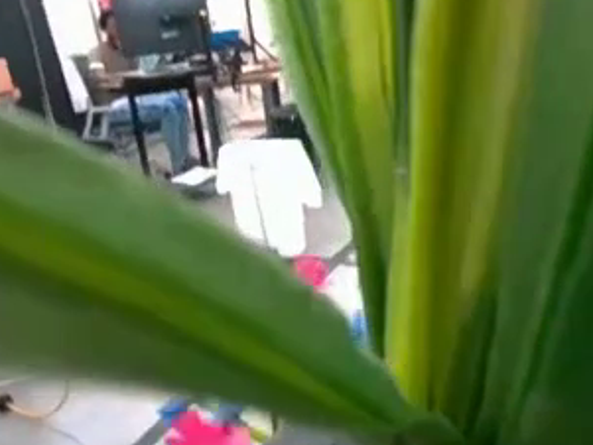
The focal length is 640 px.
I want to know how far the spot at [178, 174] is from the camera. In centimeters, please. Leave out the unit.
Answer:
481.3
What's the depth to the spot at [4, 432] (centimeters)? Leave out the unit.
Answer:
229.9
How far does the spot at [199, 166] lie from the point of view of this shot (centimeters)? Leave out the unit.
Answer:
481.8
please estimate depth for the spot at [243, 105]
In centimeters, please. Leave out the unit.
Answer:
476.0
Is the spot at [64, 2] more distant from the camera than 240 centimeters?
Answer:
yes
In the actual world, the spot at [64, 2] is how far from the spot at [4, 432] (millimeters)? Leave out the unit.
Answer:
3282
